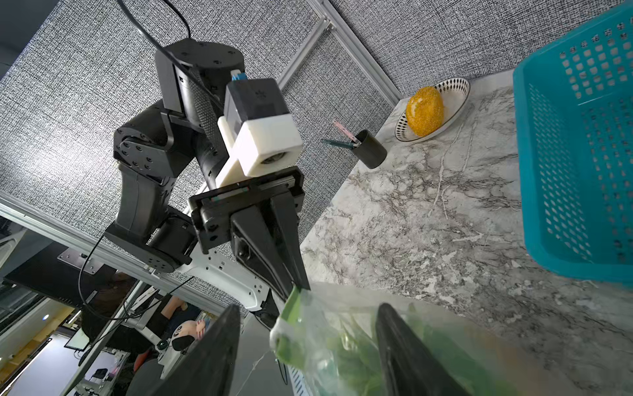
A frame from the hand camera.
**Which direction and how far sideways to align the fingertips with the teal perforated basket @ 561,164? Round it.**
34 cm right or so.

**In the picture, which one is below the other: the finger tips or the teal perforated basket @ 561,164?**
The finger tips appear below the teal perforated basket @ 561,164 in the picture.

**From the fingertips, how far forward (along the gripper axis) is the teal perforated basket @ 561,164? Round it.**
Roughly 23 cm.

